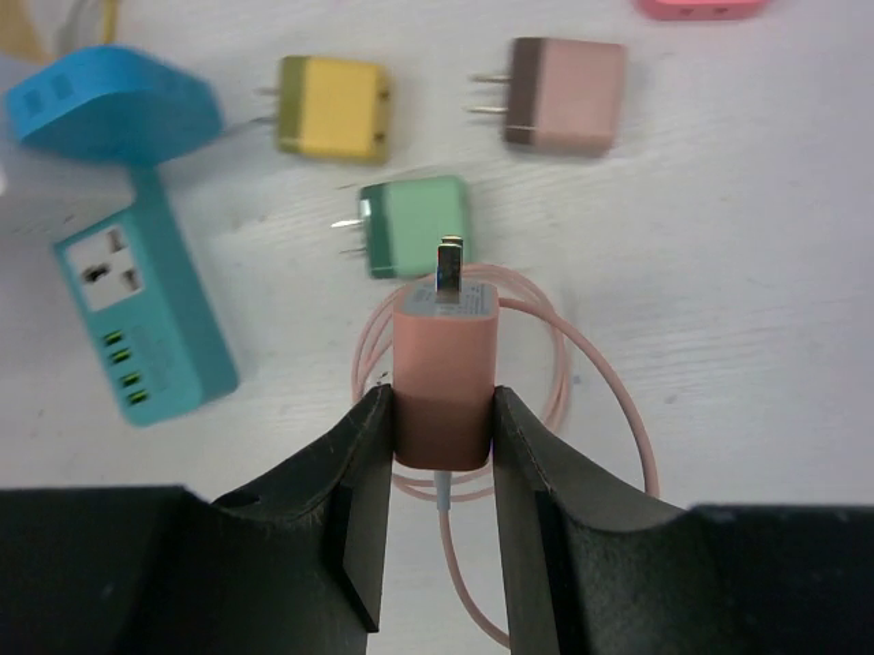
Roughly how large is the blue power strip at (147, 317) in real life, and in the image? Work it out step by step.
Actual size ≈ 9.8 cm
Endpoints: (107, 218), (186, 411)
Apparent size = √((186 - 107)² + (411 - 218)²) = 209 px
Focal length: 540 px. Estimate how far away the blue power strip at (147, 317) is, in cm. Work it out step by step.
Distance = focal length × actual size / apparent size = 540 × 9.8 / 209 = 25.3 cm
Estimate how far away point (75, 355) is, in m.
0.30
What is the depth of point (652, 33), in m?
0.22
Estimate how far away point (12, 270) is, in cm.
30.2
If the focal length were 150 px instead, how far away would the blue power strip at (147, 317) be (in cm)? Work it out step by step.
Distance = focal length × actual size / apparent size = 150 × 9.8 / 209 = 7.0 cm
